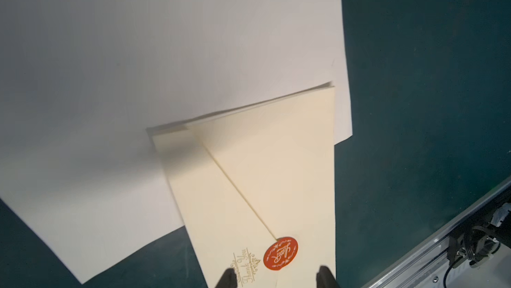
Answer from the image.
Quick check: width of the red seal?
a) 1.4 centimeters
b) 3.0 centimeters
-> b)
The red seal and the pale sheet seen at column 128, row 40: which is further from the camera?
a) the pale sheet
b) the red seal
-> b)
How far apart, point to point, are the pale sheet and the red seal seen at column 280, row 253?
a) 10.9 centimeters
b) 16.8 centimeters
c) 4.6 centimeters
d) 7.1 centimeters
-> b)
